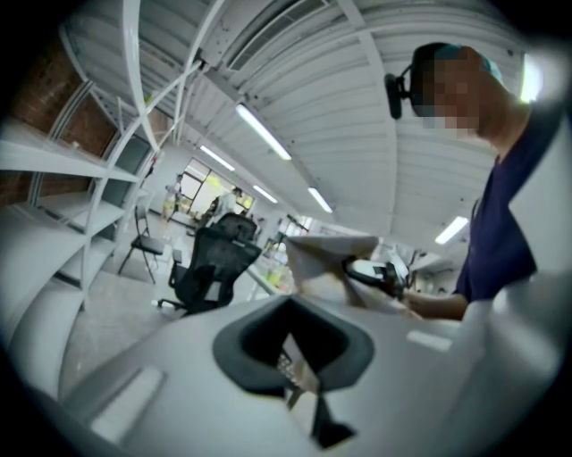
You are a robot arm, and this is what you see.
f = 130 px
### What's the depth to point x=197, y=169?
around 3.95 m

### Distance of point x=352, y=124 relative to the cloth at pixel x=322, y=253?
around 2.00 m

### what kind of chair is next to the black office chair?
a dark folding chair

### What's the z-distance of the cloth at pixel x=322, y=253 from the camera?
around 0.20 m

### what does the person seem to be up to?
handling a piece of cloth with a gripper

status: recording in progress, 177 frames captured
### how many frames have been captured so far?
177 frames have been captured so far.

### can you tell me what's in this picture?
a fisheye view of a bright white room with shelves on the left, a couple of chairs, and a person in a dark top on the right holding a device near a piece of fabric.

